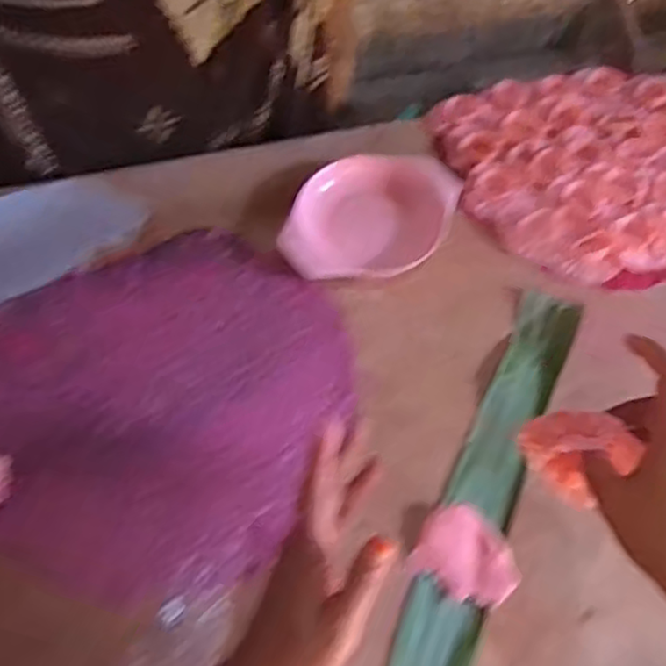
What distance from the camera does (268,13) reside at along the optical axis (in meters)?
0.66

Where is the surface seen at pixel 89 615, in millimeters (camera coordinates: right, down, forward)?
(-177, 208, 518)

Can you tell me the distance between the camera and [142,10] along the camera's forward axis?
2.066ft

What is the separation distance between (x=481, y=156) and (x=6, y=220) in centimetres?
49.7

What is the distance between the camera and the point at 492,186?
2.379ft

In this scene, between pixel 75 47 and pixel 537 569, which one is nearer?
pixel 537 569

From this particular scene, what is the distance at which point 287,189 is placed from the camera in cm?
74.2

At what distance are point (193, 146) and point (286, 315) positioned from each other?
25.5 centimetres

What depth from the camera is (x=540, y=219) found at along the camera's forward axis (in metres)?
0.70

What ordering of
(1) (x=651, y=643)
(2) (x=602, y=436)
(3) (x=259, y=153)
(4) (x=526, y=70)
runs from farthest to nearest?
1. (4) (x=526, y=70)
2. (3) (x=259, y=153)
3. (1) (x=651, y=643)
4. (2) (x=602, y=436)

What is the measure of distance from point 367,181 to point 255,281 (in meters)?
0.16

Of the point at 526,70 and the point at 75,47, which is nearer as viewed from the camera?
the point at 75,47

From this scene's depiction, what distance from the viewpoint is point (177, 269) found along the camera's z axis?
679mm

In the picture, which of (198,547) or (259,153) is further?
(259,153)

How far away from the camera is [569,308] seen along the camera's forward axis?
653 millimetres

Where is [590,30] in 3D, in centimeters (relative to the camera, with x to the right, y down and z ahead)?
(38.0, -44.5, 96.8)

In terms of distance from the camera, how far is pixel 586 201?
2.342ft

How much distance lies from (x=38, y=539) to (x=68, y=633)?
0.07 meters

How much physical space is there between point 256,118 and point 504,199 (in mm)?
287

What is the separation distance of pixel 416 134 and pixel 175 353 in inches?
14.83

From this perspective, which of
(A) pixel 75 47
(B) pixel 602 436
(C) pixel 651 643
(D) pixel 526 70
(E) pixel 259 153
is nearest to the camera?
(B) pixel 602 436

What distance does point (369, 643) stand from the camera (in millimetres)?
511

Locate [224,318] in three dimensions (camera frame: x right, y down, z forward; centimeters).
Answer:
(-9.9, -1.5, 64.8)
